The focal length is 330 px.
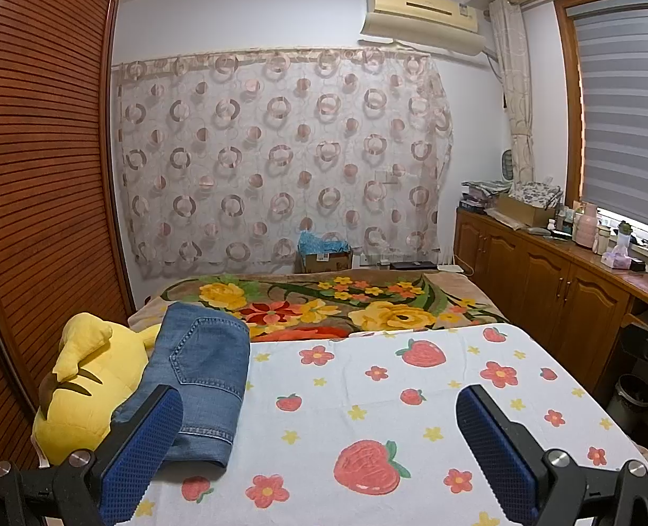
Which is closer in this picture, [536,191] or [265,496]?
[265,496]

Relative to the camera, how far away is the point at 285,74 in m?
1.818

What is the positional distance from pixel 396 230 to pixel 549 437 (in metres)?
1.952

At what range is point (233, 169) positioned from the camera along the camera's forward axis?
6.338ft

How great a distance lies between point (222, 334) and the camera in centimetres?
44.7

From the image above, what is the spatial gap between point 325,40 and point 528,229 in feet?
5.508

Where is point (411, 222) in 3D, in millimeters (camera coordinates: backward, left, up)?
(-2184, -594, 282)

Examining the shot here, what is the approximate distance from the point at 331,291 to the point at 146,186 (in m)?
1.400

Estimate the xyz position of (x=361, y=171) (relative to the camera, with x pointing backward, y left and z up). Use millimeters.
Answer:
(-2072, -239, 593)

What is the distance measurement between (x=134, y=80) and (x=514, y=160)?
2.524 m

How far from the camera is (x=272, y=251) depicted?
212.2cm

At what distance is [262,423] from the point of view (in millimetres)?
351

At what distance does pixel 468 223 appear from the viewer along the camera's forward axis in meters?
2.118

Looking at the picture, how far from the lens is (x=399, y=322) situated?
3.697ft

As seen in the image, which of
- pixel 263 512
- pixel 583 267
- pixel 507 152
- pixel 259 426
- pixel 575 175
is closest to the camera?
pixel 263 512

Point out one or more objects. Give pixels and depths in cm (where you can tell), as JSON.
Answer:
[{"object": "yellow plush toy", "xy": [83, 383], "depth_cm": 45.7}, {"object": "strawberry-print sheet", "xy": [380, 452], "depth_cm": 31.3}, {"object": "floral blanket", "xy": [327, 309], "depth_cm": 120.9}, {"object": "wooden louvred wardrobe", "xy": [9, 208]}, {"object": "cardboard box", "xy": [327, 259], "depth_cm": 196.2}]

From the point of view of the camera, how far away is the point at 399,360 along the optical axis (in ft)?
1.567

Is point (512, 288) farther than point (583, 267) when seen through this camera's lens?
Yes
